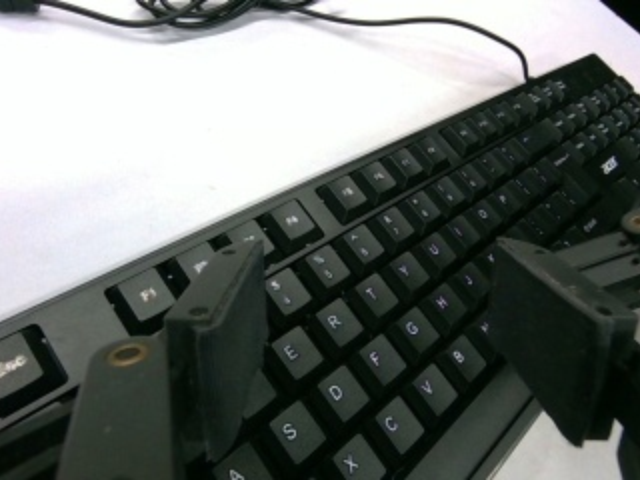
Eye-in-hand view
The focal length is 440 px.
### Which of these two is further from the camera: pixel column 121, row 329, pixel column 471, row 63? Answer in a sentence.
Pixel column 471, row 63 is the more distant one.

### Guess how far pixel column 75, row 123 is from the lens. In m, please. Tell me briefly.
Close to 0.186 m.

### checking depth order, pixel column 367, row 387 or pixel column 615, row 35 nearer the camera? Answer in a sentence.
Pixel column 367, row 387 is closest.

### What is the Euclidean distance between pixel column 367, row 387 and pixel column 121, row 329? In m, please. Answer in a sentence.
I get 0.079 m.

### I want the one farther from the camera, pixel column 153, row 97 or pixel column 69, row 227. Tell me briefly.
Looks like pixel column 153, row 97.

